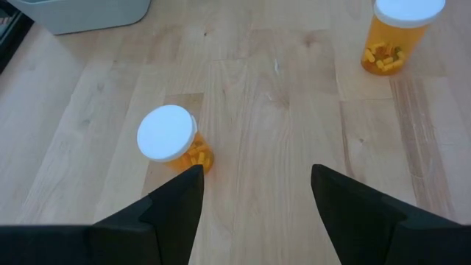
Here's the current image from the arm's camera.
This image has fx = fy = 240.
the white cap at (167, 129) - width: 4 centimeters
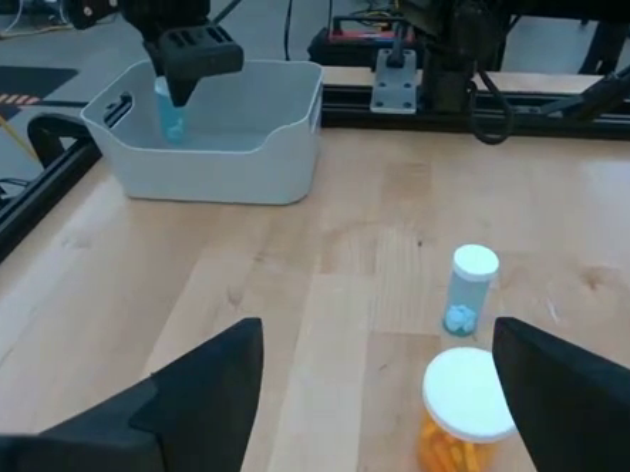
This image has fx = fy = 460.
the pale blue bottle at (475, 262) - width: 2 centimeters
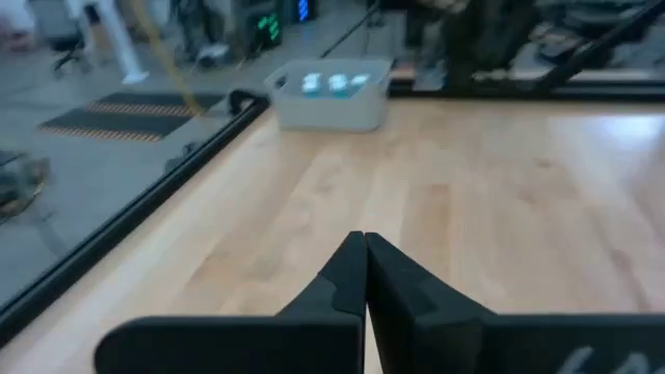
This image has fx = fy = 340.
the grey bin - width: 19 centimeters
